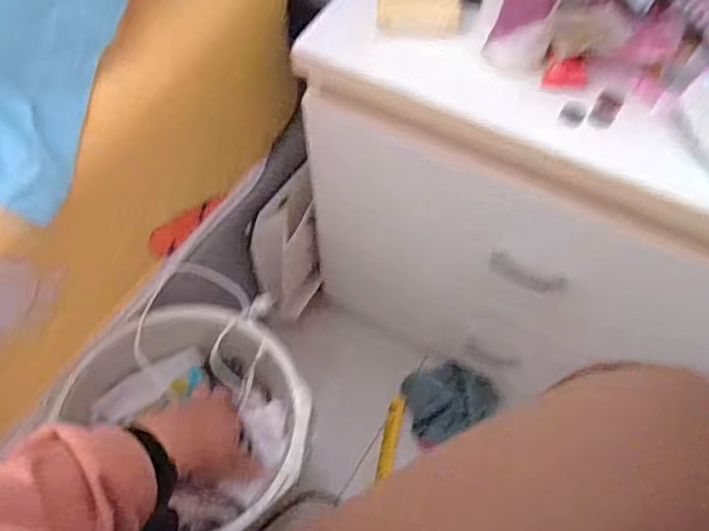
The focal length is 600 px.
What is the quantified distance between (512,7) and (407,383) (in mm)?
524

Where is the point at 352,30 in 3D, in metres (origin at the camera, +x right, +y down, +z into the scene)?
(-0.001, -0.214, 0.590)

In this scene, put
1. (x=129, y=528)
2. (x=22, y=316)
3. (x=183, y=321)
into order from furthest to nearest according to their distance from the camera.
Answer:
(x=183, y=321) → (x=22, y=316) → (x=129, y=528)

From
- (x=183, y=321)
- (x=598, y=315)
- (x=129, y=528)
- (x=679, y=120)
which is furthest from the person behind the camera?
(x=183, y=321)

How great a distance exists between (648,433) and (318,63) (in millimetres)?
411

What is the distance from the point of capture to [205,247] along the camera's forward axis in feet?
2.321

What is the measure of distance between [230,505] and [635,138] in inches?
20.44

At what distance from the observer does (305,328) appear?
869mm

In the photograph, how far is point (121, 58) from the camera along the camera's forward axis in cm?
52.9

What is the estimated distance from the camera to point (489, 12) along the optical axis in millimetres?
493

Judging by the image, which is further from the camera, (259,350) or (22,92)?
(259,350)

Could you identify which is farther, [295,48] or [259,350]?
[259,350]

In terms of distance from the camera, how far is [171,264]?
0.671 meters

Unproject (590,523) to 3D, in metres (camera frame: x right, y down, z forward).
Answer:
(0.144, 0.158, 0.347)

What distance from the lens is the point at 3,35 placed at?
46.7 centimetres

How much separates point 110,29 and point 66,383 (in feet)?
1.079

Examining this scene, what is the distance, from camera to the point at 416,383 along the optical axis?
0.847m

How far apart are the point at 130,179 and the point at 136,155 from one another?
0.073 feet

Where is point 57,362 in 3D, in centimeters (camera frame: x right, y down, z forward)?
(-29.0, 9.8, 58.3)

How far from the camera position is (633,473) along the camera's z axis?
35.7cm

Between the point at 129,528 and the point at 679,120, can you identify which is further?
the point at 679,120

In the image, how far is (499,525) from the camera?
361mm
